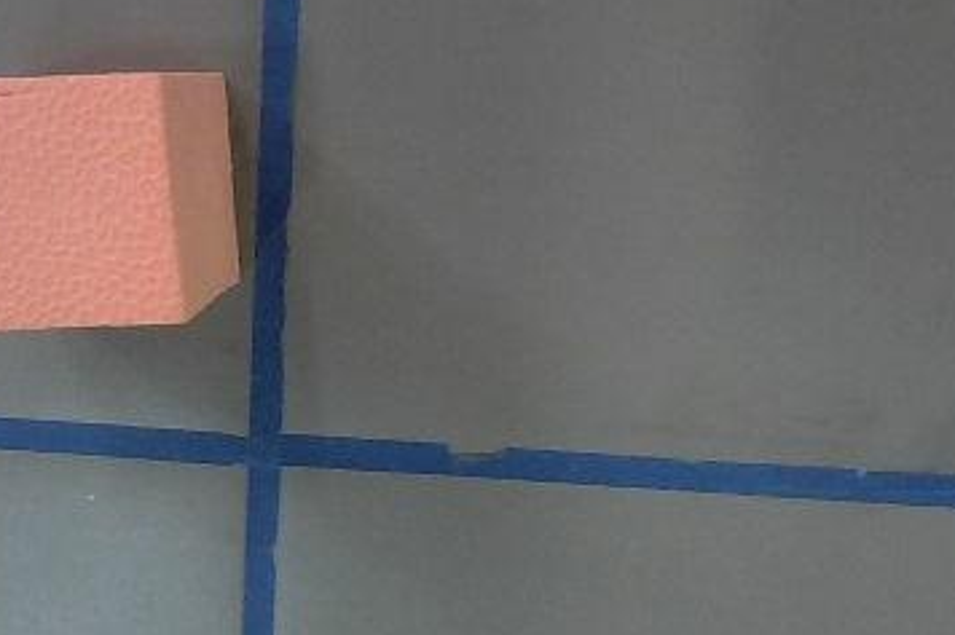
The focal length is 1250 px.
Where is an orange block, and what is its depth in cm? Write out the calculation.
Pixel: (81, 188)
Edges: (73, 75), (83, 324)
Size in pixels = √((83 − 73)² + (324 − 75)²) = 249 px
True size ≈ 5.8 cm
Depth = focal length × true size ÷ size in pixels = 1250 × 5.8 ÷ 249 = 29.1 cm
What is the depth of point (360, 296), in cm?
35.7
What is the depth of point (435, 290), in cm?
35.5
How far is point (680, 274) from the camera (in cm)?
35.1
